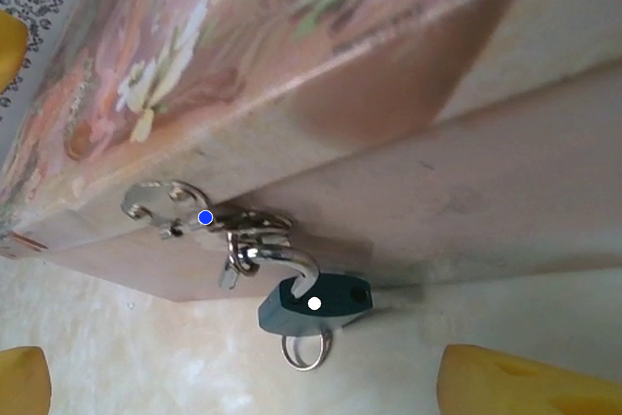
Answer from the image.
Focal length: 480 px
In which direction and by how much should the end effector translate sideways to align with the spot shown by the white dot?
1.8 centimetres right
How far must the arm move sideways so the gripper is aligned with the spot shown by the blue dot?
0.8 centimetres left
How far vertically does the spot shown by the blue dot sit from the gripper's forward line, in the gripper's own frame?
2.7 centimetres up
